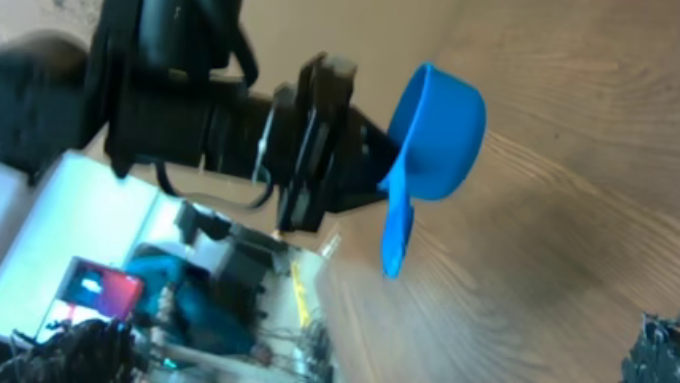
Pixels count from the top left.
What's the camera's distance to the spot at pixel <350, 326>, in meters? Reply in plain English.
From where the picture was taken, the spot at pixel <350, 326> is about 0.810 meters away.
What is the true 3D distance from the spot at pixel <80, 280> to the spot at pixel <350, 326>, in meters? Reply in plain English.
The distance of the spot at pixel <80, 280> from the spot at pixel <350, 326> is about 2.032 meters.
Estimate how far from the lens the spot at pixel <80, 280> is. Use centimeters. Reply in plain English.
In camera coordinates, the spot at pixel <80, 280> has a depth of 245.3 centimeters.
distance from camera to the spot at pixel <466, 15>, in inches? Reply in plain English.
The estimated depth of the spot at pixel <466, 15> from the camera is 34.5 inches.
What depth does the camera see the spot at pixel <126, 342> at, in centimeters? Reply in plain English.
Relative to the camera, the spot at pixel <126, 342> sits at a depth of 10.0 centimeters.
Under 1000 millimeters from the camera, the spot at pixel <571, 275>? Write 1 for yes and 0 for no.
1
